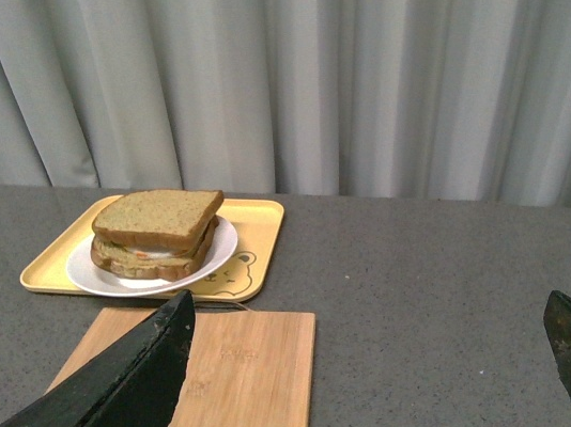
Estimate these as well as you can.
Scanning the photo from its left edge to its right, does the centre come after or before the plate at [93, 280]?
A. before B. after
B
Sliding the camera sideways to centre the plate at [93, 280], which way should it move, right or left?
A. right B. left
B
